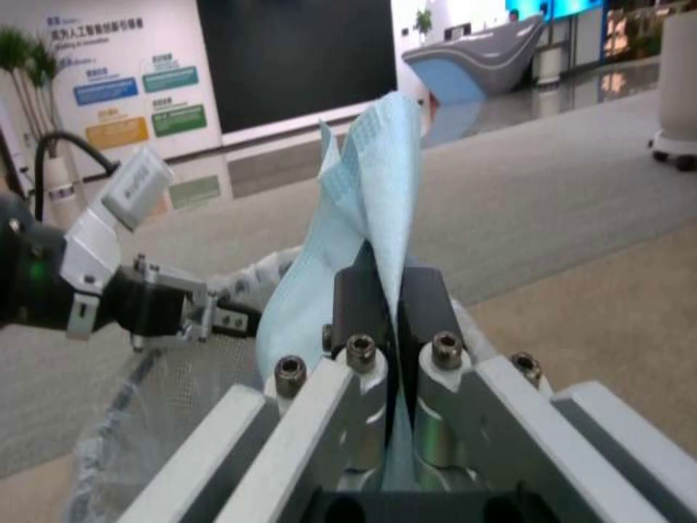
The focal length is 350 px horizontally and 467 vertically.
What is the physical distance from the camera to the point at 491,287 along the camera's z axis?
3.298ft

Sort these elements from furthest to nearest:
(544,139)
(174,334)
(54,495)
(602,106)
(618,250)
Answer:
(602,106), (544,139), (618,250), (54,495), (174,334)

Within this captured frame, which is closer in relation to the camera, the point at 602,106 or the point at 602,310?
the point at 602,310

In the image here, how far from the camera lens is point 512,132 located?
9.482ft

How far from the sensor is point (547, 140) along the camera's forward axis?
243.0cm

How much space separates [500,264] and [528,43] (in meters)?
4.601

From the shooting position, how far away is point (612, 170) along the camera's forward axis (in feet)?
5.465

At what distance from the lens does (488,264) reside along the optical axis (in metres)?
1.127

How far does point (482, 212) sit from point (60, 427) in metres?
1.507

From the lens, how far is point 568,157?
1.999 m

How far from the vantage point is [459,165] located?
2.272m

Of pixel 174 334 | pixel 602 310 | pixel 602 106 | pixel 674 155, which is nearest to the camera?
pixel 174 334

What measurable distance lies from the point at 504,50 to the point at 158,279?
17.698 feet

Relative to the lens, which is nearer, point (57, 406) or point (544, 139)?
point (57, 406)

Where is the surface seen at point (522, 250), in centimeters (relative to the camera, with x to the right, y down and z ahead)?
(57.6, -2.5, 116.6)

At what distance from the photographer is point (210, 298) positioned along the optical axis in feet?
0.775

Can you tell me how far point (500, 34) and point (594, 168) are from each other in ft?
11.435

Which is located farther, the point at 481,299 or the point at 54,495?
the point at 481,299

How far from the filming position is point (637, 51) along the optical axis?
4.723 metres

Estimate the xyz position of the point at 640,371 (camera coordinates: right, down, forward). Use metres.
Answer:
(0.544, 0.157, 0.650)

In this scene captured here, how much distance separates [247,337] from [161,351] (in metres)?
0.063

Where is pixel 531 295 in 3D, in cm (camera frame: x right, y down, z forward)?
(48.2, 7.0, 92.8)

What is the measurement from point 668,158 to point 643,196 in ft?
1.658
